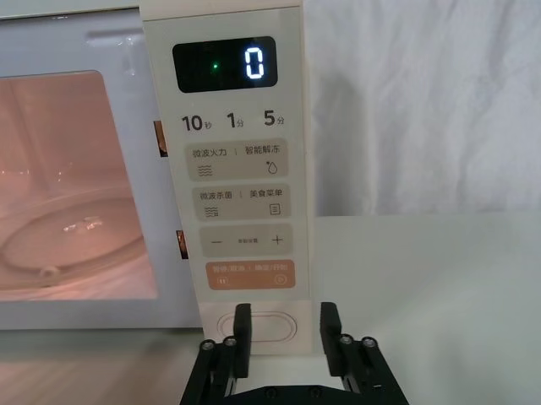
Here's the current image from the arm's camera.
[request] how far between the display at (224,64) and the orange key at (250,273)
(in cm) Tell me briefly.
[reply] Best guess: 12.9 cm.
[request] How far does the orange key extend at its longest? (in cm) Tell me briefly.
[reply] I'd put the orange key at 5.8 cm.
